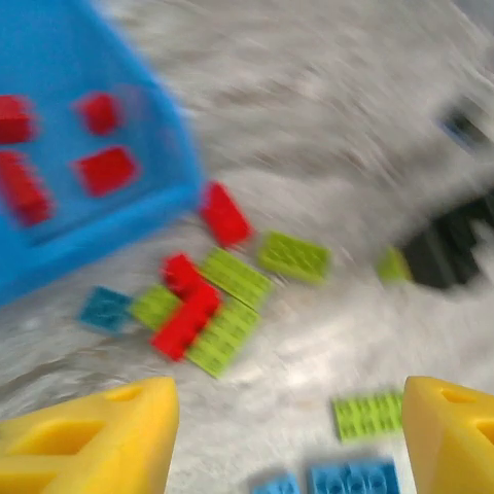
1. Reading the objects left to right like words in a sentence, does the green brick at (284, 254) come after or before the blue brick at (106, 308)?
After
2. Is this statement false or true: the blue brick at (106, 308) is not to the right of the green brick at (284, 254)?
True
